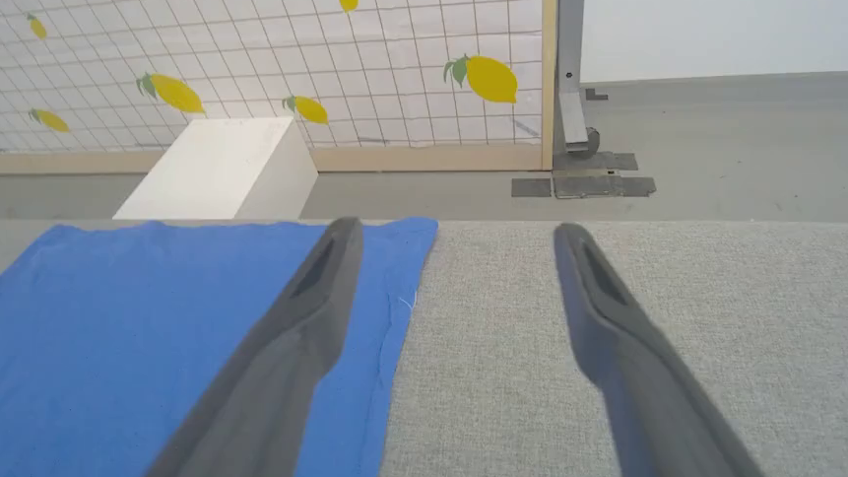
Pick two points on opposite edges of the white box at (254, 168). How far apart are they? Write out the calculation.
Real span ≈ 28.8 cm
Endpoints: (151, 168), (316, 168)
Span in pixels = 316 − 151 = 165 px
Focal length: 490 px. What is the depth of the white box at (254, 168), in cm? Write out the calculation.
Distance from the camera = focal length × real span ÷ span in pixels = 490 × 28.8 ÷ 165 = 85.5 cm
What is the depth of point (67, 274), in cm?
37.6
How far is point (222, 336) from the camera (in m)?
0.309
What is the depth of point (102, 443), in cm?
26.4
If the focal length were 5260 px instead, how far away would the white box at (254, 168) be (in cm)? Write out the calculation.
Distance from the camera = focal length × real span ÷ span in pixels = 5260 × 28.8 ÷ 165 = 918.1 cm
